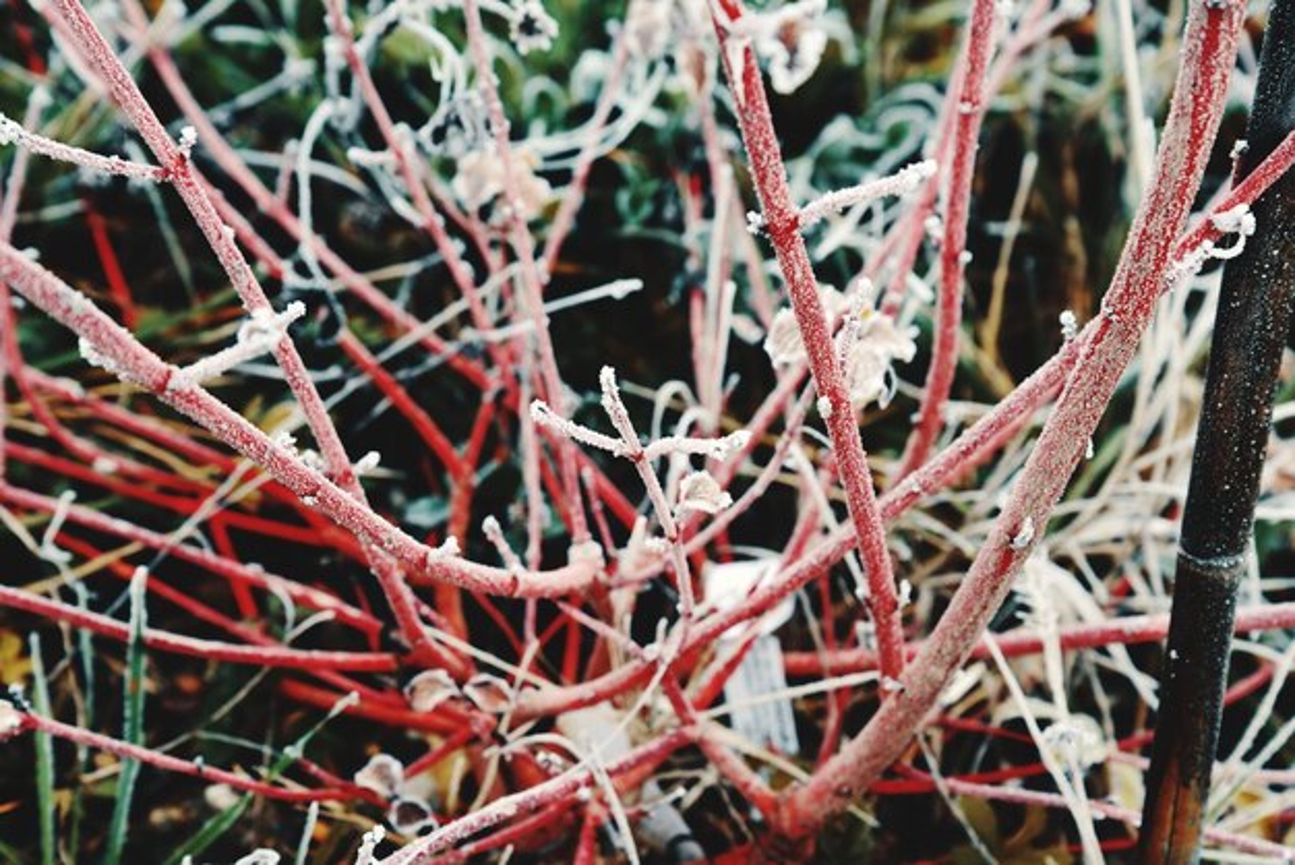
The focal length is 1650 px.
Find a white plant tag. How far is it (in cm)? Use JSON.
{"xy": [758, 659], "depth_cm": 70.5}
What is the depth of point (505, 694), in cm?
62.3
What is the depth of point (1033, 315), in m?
0.905
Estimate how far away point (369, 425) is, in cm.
82.1
